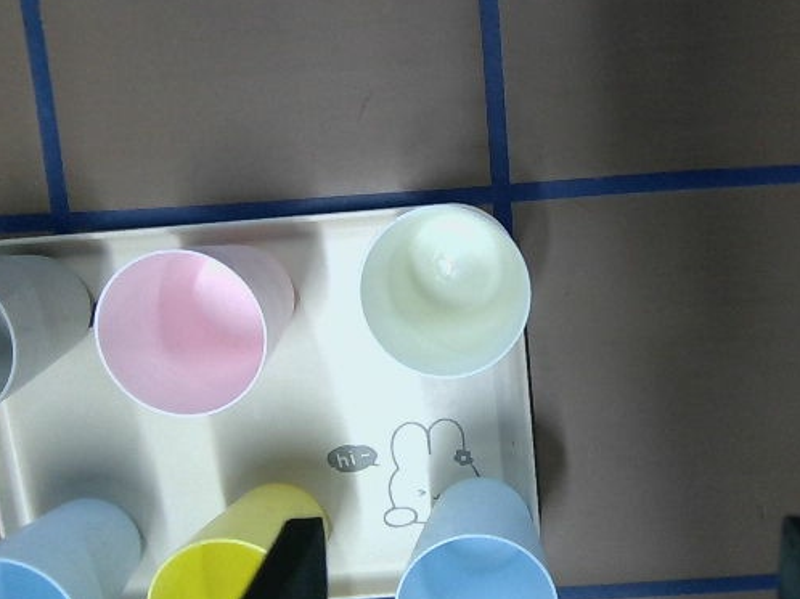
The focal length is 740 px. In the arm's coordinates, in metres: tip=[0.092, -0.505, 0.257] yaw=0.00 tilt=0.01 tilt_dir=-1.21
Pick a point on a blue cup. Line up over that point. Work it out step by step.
Blue cup: pixel (474, 590)
Going straight down, the gripper lands at: (526, 311)
Offset right in the picture ≈ -0.031 m
Offset up in the picture ≈ -0.152 m
Picture right, in the arm's axes = (cos(yaw), sin(yaw)) = (cos(0.00), sin(0.00)) = (1.000, 0.000)
Picture up, in the arm's axes = (-sin(yaw), cos(yaw)) = (0.000, 1.000)
Move = offset right * picture right + offset up * picture up = -0.031 * (1.000, 0.000) + (-0.152) * (0.000, 1.000) = (-0.031, -0.152) m
Goal = tip + move = (0.092, -0.505) + (-0.031, -0.152) = (0.061, -0.657) m
Distance to move = sqrt((-0.031)^2 + (-0.152)^2) = 0.155 m
Lined up before the move (within 0.02 m)? 0.155 >= 0.02, so no
